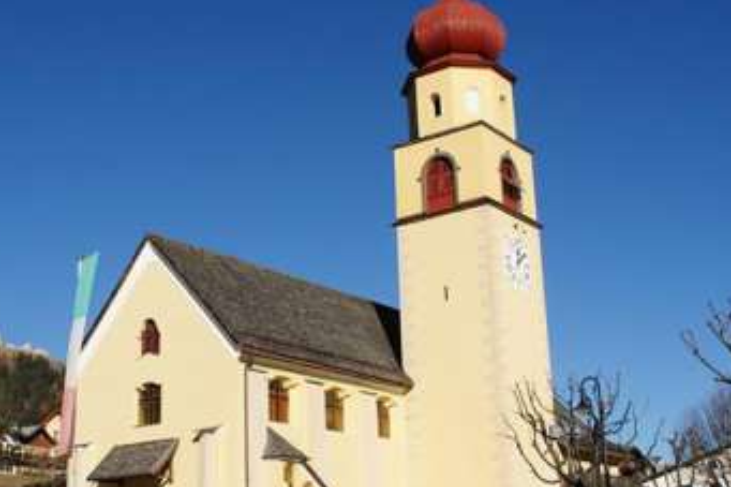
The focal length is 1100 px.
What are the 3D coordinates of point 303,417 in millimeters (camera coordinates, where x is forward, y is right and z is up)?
(36114, -2056, -5751)

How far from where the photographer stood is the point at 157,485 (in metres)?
34.6

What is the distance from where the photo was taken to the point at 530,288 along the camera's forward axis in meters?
42.8

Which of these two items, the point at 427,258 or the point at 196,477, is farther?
the point at 427,258

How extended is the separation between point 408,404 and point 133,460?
11320 mm

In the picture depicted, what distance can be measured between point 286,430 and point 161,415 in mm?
4147

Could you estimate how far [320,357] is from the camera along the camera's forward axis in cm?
3748

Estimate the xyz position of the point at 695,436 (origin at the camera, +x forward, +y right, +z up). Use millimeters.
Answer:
(48945, 14828, -8669)

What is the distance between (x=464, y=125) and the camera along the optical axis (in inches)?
1678

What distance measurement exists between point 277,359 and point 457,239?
32.8 feet

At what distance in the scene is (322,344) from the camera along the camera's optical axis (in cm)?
3898

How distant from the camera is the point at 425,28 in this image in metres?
44.1

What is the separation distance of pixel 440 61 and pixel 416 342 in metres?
11.2

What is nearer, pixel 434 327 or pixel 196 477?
pixel 196 477

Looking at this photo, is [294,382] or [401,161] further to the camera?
[401,161]

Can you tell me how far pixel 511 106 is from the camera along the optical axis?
45091mm

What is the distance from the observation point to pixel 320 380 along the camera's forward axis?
37.3 meters

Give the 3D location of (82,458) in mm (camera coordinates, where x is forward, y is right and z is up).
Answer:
(37244, -9662, -7325)

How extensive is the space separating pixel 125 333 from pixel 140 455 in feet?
16.1

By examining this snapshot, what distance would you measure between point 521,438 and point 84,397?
15511mm

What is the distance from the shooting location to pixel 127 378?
37.3m
